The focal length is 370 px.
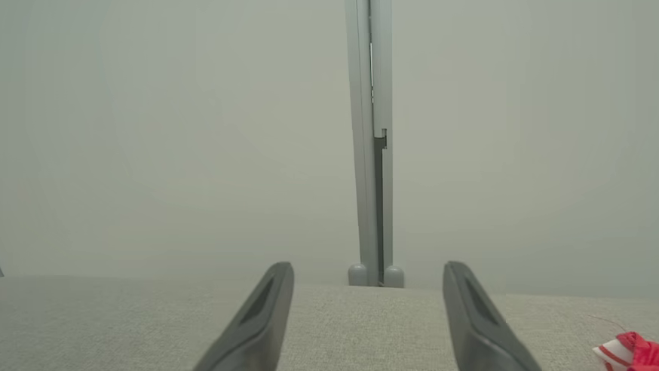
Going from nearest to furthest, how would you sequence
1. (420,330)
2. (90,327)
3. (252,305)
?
(252,305)
(420,330)
(90,327)

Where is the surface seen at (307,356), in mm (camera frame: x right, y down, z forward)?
(-19, 135, 282)

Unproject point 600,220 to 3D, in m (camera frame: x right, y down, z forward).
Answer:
(0.464, 0.057, 0.597)

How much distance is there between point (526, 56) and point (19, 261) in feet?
3.953

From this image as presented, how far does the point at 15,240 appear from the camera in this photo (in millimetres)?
936

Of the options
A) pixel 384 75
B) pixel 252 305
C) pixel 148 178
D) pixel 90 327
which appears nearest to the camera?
pixel 252 305

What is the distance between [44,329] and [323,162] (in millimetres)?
467

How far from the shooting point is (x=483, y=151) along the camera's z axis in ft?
2.042

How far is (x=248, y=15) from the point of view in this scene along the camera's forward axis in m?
0.666

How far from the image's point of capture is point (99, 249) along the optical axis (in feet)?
2.895

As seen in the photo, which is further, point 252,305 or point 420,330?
point 420,330

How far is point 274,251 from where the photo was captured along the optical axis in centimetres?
77.3

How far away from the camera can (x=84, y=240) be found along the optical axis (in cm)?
88.6

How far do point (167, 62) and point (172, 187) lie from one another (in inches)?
9.20

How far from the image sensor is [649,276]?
594mm

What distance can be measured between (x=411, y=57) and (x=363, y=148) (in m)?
0.167

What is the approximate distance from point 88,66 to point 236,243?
426 millimetres

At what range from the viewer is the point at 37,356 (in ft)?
1.025

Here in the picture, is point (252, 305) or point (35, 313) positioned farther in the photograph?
point (35, 313)

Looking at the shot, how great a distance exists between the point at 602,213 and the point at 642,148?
11.7 centimetres

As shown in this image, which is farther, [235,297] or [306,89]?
[306,89]

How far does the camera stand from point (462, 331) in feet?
0.257

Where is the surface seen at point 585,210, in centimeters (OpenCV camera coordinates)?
(43.6, 3.9, 59.9)
